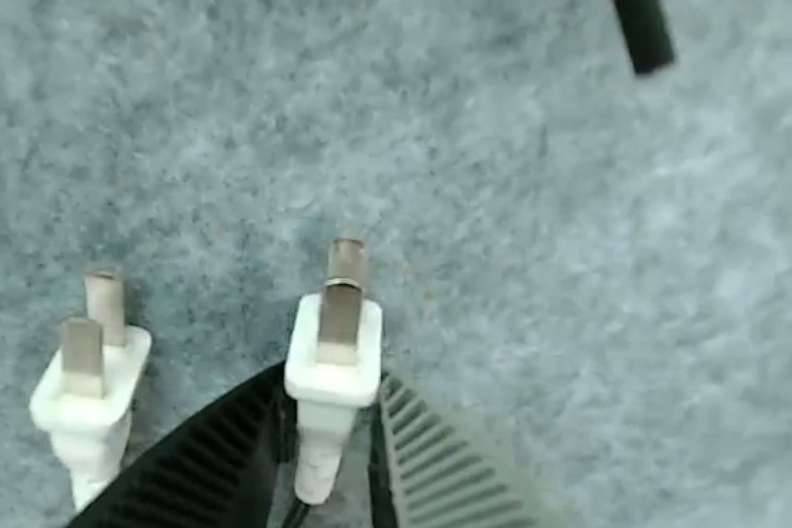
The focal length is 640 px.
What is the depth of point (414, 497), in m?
0.091
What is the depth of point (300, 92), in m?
0.126
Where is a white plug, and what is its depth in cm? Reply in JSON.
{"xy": [83, 396], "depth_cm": 12.3}
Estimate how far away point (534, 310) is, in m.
0.139
